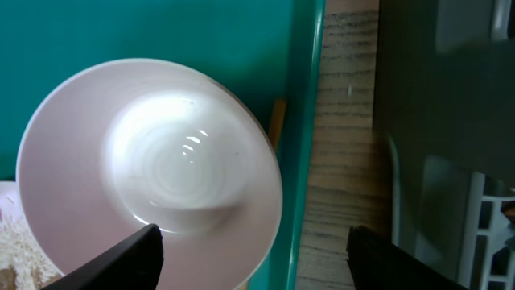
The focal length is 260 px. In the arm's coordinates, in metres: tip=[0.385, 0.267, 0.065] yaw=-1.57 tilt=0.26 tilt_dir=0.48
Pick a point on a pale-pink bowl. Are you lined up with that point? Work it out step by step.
Pale-pink bowl: pixel (153, 161)
Going straight down, the gripper lands at: (264, 199)
Offset right in the picture ≈ -0.067 m
Offset up in the picture ≈ 0.013 m
Picture right, in the arm's axes = (cos(yaw), sin(yaw)) = (cos(-1.57), sin(-1.57)) = (0.001, -1.000)
Picture up, in the arm's axes = (-sin(yaw), cos(yaw)) = (1.000, 0.001)
Move = offset right × picture right + offset up × picture up = -0.067 × (0.001, -1.000) + 0.013 × (1.000, 0.001) = (0.013, 0.067) m
Goal = tip + move = (0.385, 0.267) + (0.013, 0.067) = (0.398, 0.334) m
Length of the move = √(0.013² + 0.067²) = 0.068 m
Lined up (within 0.02 m)? 0.068 ≥ 0.02, so no
